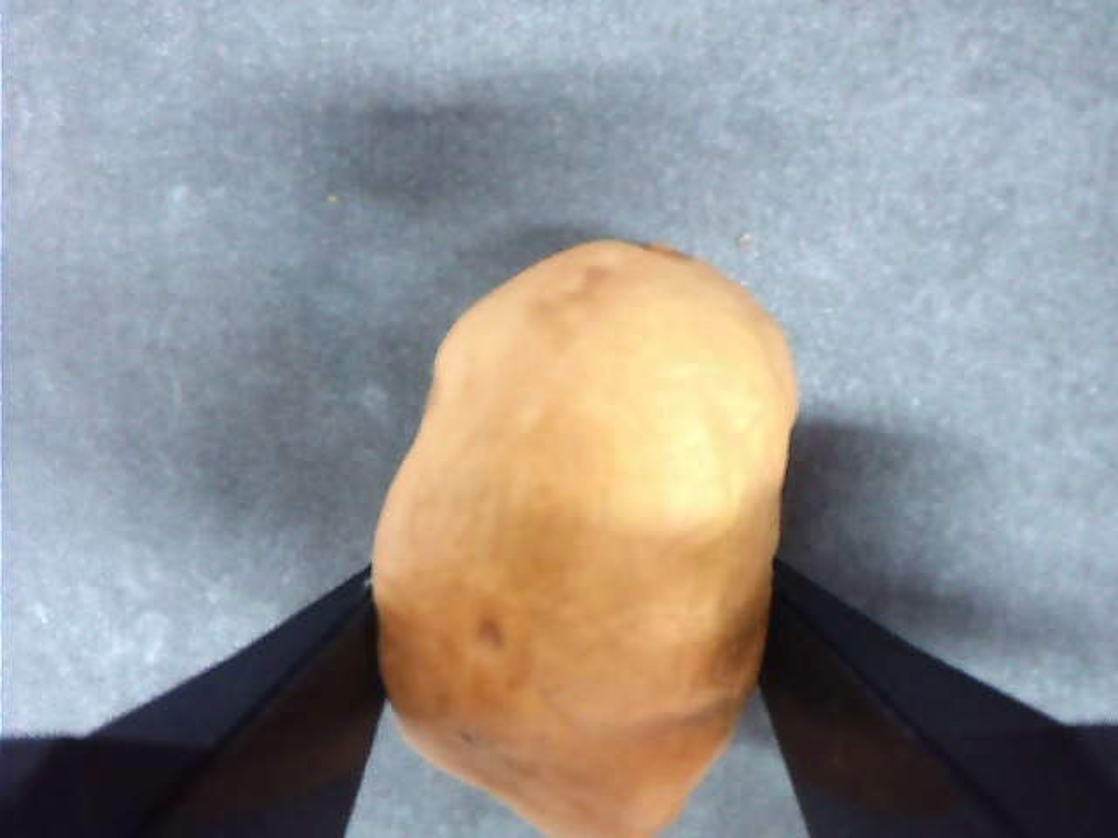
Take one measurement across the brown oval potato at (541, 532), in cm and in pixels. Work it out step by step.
Real size ≈ 5.4 cm
Edge pixels: (381, 511), (773, 564)
Apparent size = sqrt((773 - 381)^2 + (564 - 511)^2) = 396 px
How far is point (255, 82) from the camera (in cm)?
18.6
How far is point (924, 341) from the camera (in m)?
0.136
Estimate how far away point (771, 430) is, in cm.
10.1
